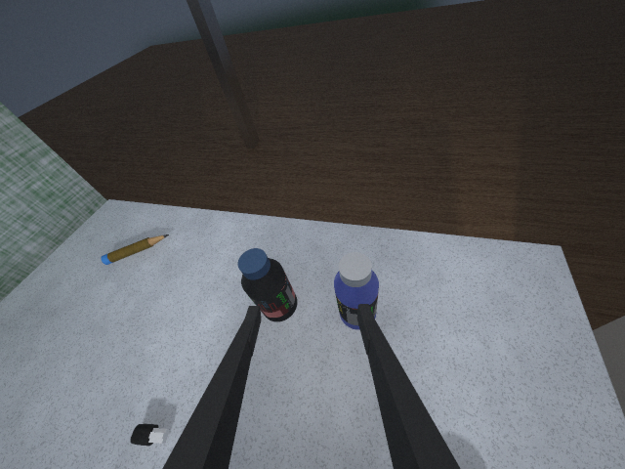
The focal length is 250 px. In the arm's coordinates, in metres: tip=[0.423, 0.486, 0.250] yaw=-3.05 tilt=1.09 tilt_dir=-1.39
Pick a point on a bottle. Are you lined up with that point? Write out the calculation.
Bottle: at (355, 287)
Spot straight below the gripper: (334, 370)
Gap right in the picture ≈ 0.032 m
Gap up in the picture ≈ 0.049 m
Picture right, in the arm's axes = (cos(yaw), sin(yaw)) = (cos(-3.05), sin(-3.05)) = (-0.996, -0.091)
Picture up, in the arm's axes = (-sin(yaw), cos(yaw)) = (0.091, -0.996)
Move = gap right * picture right + gap up * picture up = 0.032 * (-0.996, -0.091) + 0.049 * (0.091, -0.996) = (-0.027, -0.052) m
Target = tip + move = (0.423, 0.486) + (-0.027, -0.052) = (0.396, 0.434) m
Distance to move = sqrt((-0.027)^2 + (-0.052)^2) = 0.059 m
Lined up (within 0.02 m)? 0.059 >= 0.02, so no
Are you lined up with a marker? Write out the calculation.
Marker: at (131, 249)
Spot straight below the gripper: (334, 370)
Gap right in the picture ≈ -0.330 m
Gap up in the picture ≈ 0.195 m
Picture right, in the arm's axes = (cos(yaw), sin(yaw)) = (cos(-3.05), sin(-3.05)) = (-0.996, -0.091)
Picture up, in the arm's axes = (-sin(yaw), cos(yaw)) = (0.091, -0.996)
Move = gap right * picture right + gap up * picture up = -0.330 * (-0.996, -0.091) + 0.195 * (0.091, -0.996) = (0.346, -0.164) m
Target = tip + move = (0.423, 0.486) + (0.346, -0.164) = (0.769, 0.322) m
Distance to move = sqrt(0.346^2 + (-0.164)^2) = 0.383 m
Lined up (within 0.02 m)? 0.383 >= 0.02, so no
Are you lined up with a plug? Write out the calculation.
Plug: at (148, 435)
Spot straight below the gripper: (334, 370)
Gap right in the picture ≈ -0.191 m
Gap up in the picture ≈ -0.053 m
Picture right, in the arm's axes = (cos(yaw), sin(yaw)) = (cos(-3.05), sin(-3.05)) = (-0.996, -0.091)
Picture up, in the arm's axes = (-sin(yaw), cos(yaw)) = (0.091, -0.996)
Move = gap right * picture right + gap up * picture up = -0.191 * (-0.996, -0.091) + (-0.053) * (0.091, -0.996) = (0.185, 0.070) m
Target = tip + move = (0.423, 0.486) + (0.185, 0.070) = (0.608, 0.556) m
Distance to move = sqrt(0.185^2 + 0.070^2) = 0.198 m
Lined up (within 0.02 m)? 0.198 >= 0.02, so no
